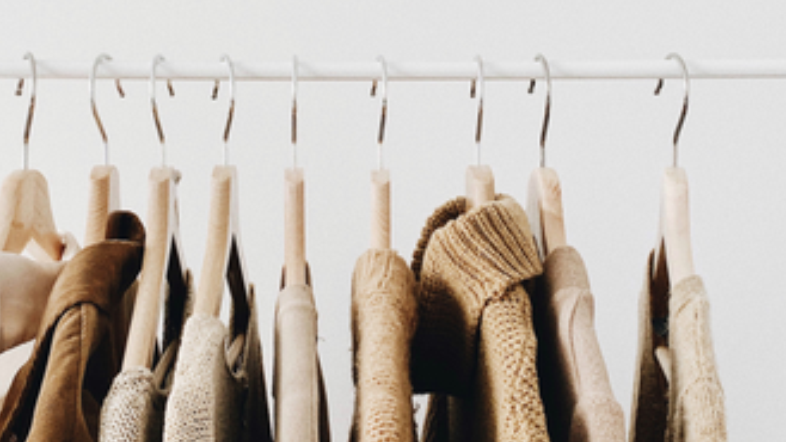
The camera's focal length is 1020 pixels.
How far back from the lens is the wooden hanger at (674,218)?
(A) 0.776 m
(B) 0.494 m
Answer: (A) 0.776 m
